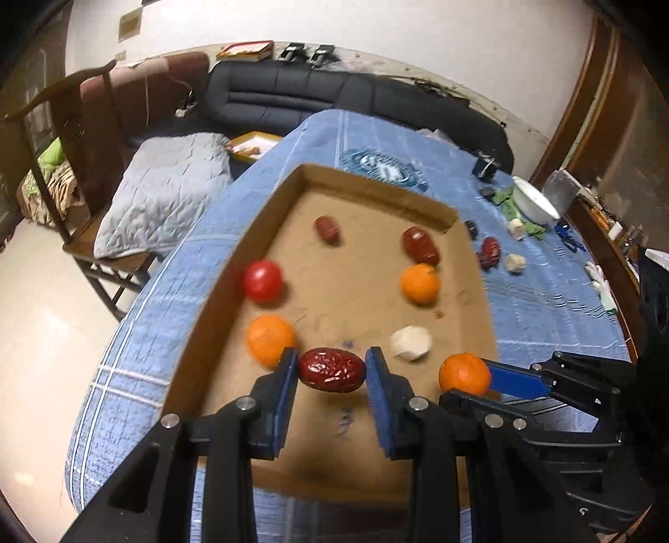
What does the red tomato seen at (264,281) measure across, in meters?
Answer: 0.029
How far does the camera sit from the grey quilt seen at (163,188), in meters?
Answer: 0.514
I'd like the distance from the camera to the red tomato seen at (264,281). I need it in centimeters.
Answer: 17.4
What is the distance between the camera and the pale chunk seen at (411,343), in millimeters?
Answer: 174
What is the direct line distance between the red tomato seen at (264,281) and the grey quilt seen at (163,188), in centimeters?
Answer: 56.2
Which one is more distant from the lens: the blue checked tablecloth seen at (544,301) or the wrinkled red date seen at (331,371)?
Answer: blue checked tablecloth
